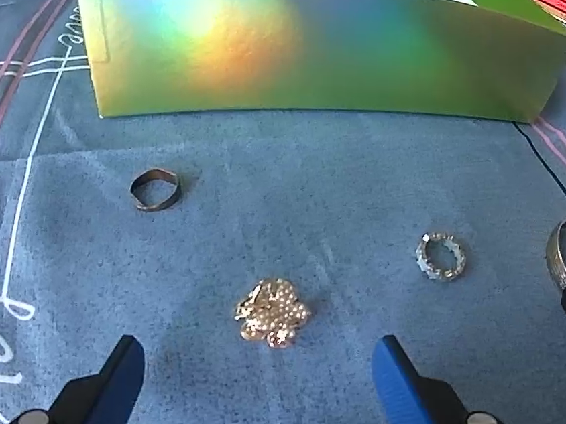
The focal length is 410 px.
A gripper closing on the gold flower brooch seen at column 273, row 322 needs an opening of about 23 mm.
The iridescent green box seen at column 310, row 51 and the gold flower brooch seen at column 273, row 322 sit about 124 mm from each other.
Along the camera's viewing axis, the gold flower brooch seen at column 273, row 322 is 126 mm out.
